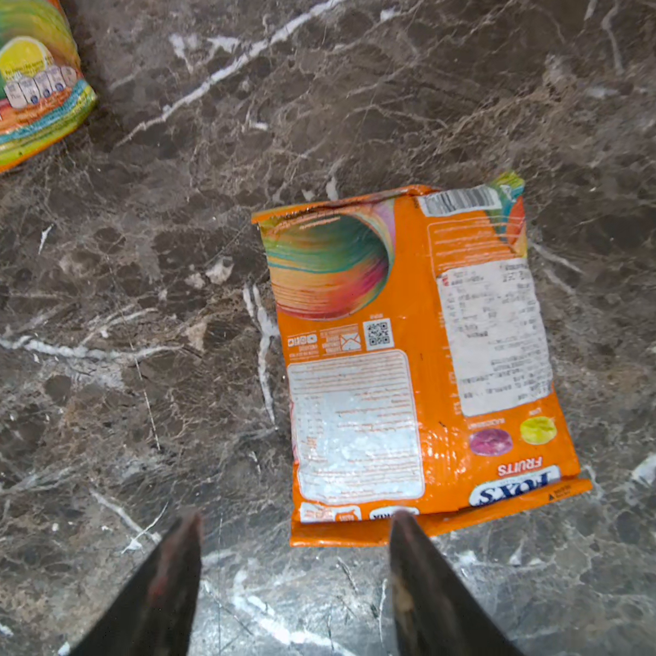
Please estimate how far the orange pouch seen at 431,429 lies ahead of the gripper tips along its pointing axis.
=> 5.8 cm
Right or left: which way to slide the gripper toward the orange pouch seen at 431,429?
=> Right
